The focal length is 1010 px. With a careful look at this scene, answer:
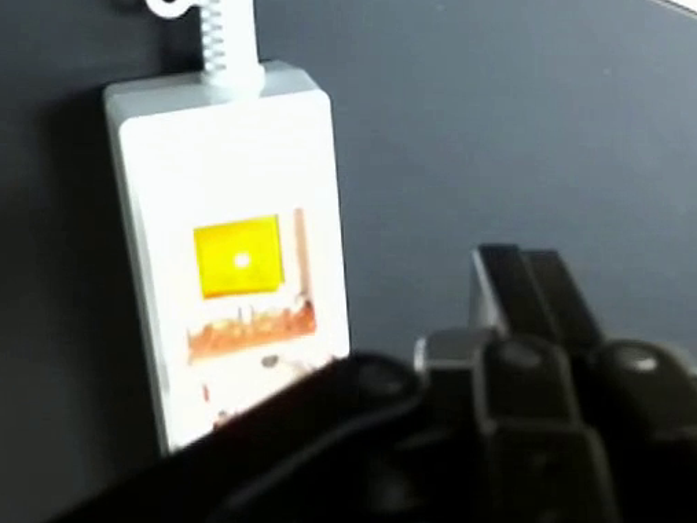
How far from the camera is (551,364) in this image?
0.127 meters

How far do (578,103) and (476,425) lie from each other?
20.2cm

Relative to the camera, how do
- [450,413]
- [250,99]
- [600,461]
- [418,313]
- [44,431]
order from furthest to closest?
1. [418,313]
2. [44,431]
3. [250,99]
4. [450,413]
5. [600,461]

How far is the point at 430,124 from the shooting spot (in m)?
0.286

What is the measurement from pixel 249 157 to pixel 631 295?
15.6 cm

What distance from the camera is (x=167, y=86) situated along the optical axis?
9.76 inches

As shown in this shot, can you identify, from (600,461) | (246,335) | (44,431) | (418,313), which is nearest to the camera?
(600,461)

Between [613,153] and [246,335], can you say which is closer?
[246,335]

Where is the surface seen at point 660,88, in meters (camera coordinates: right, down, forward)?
(0.095, -0.053, 0.306)

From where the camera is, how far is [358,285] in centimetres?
29.9

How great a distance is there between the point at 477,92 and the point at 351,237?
55mm

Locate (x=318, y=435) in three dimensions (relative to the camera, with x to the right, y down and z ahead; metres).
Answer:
(-0.003, 0.019, 0.110)

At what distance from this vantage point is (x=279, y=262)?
24.8 centimetres

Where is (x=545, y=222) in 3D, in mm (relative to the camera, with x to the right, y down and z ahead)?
(61, -12, 311)

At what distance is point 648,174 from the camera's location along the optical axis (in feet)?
1.037

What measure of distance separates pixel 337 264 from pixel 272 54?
0.195 ft

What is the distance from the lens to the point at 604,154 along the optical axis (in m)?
0.309

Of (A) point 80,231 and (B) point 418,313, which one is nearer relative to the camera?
(A) point 80,231

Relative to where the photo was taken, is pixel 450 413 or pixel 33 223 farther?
pixel 33 223

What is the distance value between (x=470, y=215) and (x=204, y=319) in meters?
0.093

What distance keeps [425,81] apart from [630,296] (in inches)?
4.24

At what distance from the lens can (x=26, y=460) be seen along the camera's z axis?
11.28 inches

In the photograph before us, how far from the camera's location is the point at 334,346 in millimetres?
261
